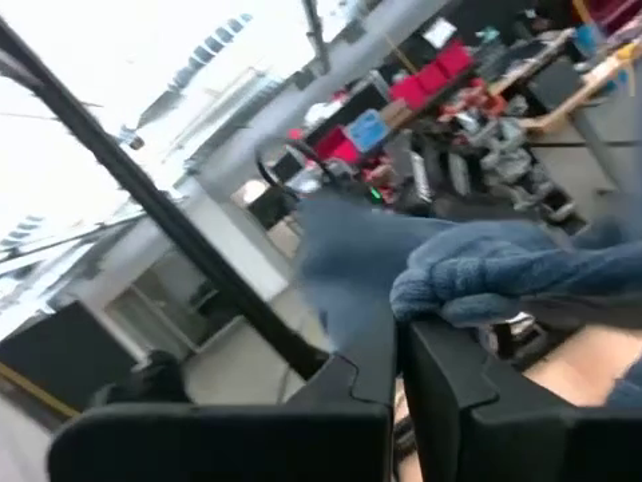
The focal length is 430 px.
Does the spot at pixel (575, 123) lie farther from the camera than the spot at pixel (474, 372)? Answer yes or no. Yes.
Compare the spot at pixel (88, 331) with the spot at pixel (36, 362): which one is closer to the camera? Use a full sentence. Between the spot at pixel (36, 362) and the spot at pixel (88, 331), the nearer to the camera turns out to be the spot at pixel (36, 362).
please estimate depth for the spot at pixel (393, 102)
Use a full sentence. The depth of the spot at pixel (393, 102) is 2.16 m.
